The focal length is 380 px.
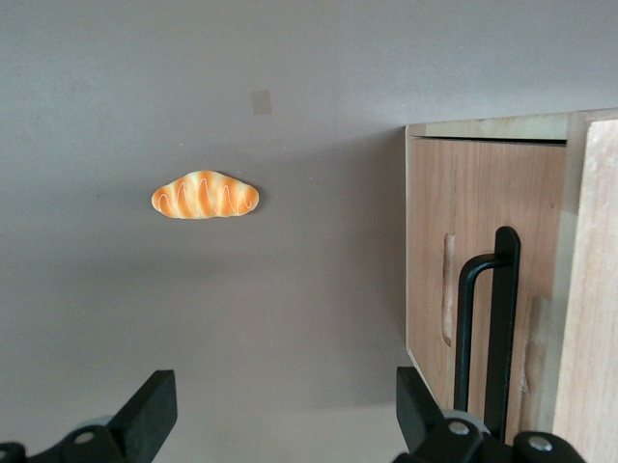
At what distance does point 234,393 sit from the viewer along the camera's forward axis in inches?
23.31

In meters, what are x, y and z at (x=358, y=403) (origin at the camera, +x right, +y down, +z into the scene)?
(0.075, 0.270, 0.605)

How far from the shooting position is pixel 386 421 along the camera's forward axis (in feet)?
2.020

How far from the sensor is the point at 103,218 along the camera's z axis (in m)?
0.512

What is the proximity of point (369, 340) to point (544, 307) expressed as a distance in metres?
0.366

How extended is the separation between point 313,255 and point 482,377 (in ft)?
0.892

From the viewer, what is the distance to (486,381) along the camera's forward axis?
0.323 meters

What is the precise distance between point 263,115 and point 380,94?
155 millimetres

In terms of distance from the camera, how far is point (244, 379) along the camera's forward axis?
1.922ft

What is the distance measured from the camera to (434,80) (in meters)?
0.480

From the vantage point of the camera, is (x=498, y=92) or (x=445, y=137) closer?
(x=445, y=137)

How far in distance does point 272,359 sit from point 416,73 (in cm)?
45.4

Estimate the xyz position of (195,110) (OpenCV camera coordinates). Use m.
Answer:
(-0.150, -0.163, 0.479)

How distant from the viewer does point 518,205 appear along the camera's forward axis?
251mm

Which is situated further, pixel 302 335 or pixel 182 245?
pixel 302 335

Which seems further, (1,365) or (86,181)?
(1,365)

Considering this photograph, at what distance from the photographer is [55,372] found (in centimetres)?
57.2

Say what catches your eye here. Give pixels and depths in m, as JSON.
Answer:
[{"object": "shut top drawer", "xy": [488, 289], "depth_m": 0.312}]
